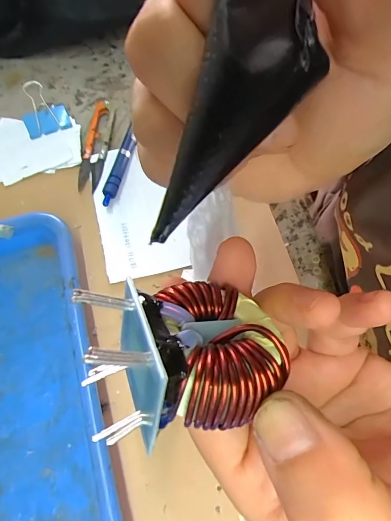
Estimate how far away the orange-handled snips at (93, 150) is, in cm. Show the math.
Edges: (102, 100), (81, 192)
Physical size ≈ 8.9 cm
Size in pixels = sqrt((102 - 81)^2 + (192 - 100)^2) = 94 px
Focal length ≈ 360 px
Distance = focal length * physical size / size in pixels = 360 * 8.9 / 94 = 34.1 cm
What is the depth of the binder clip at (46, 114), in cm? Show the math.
Edges: (32, 80), (49, 134)
Physical size ≈ 5.3 cm
Size in pixels = sqrt((49 - 32)^2 + (134 - 80)^2) = 57 px
Distance = focal length * physical size / size in pixels = 360 * 5.3 / 57 = 33.5 cm
